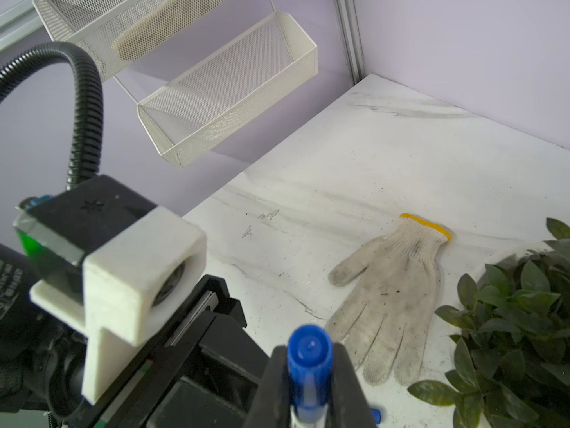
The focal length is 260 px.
Prompt: How far do you reckon the point at 238,269 is from the white work glove @ 390,298, in mm? Just the number.
Response: 270

Prompt: For this image, is the camera closer to the point at 403,263 or not, when compared with the point at 238,269?
Response: Yes.

Prompt: For the white work glove @ 390,298 and the point at 336,109, which is farther from the camera?
Response: point at 336,109

Prompt: Camera-to-point at 124,224 range, in mm? Just the number.
Response: 89

Prompt: Find the distance between the point at 337,290 and the camera. [mm] Just the number.
Response: 389

